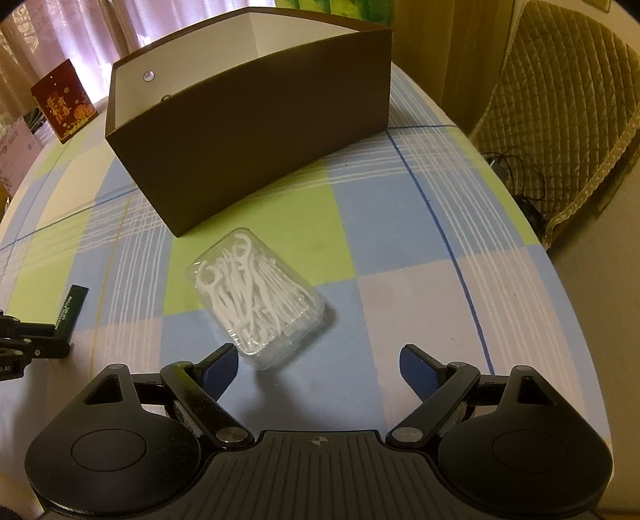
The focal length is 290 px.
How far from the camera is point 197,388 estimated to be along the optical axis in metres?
0.078

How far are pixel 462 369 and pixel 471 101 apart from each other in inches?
37.45

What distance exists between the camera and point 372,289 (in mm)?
201

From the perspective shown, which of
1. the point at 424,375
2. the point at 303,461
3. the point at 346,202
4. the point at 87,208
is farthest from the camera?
the point at 87,208

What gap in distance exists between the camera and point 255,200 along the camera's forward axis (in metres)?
0.256

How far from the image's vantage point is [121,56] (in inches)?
35.75

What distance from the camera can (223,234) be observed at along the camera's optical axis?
0.786 feet

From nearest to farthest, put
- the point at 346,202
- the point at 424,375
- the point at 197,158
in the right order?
the point at 424,375 < the point at 197,158 < the point at 346,202

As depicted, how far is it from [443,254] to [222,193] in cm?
18.6

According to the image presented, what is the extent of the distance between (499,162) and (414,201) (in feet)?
1.789

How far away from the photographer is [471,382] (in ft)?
0.257

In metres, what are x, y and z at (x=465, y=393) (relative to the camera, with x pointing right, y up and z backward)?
(0.042, -0.033, -0.073)

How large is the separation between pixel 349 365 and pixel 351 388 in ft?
0.048

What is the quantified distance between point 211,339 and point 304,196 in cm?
14.0

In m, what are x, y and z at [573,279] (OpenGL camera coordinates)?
(0.669, -0.008, -0.576)

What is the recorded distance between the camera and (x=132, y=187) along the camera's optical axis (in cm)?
29.6

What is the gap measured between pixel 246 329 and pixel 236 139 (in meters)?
0.143

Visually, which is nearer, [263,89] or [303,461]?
[303,461]

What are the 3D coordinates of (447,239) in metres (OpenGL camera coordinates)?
(0.099, 0.029, -0.216)

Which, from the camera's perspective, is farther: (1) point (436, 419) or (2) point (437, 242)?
(2) point (437, 242)

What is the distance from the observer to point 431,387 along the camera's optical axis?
10.2 cm

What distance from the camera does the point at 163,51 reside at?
32.8 cm

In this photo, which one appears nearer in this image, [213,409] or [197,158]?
[213,409]
